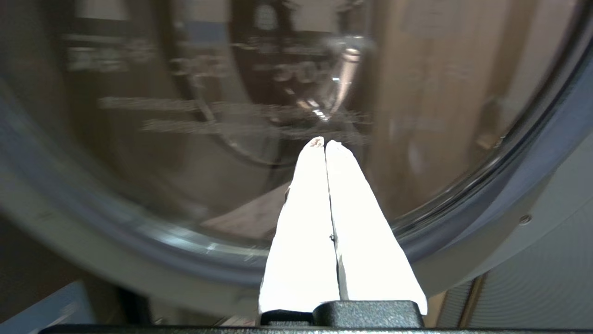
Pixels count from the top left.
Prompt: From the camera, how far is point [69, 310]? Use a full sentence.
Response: Point [69, 310] has a depth from the camera of 15.5 inches.

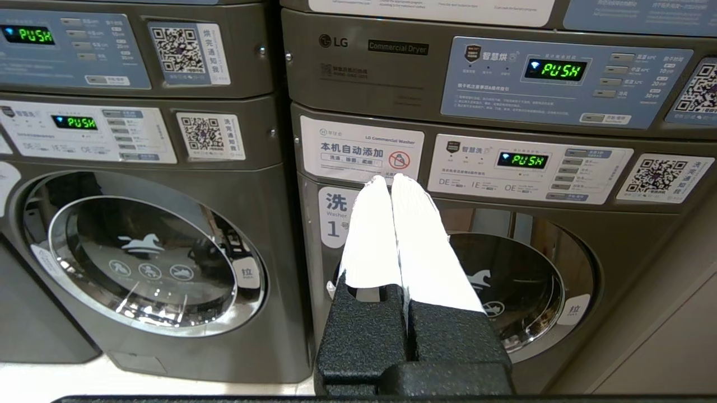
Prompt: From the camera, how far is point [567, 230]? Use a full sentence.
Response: Point [567, 230] has a depth from the camera of 25.5 inches.

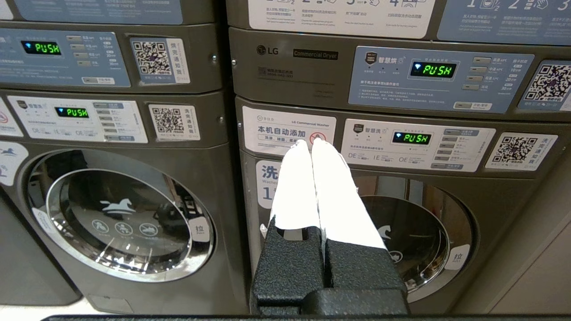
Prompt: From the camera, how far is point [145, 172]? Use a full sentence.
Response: Point [145, 172] has a depth from the camera of 29.4 inches.

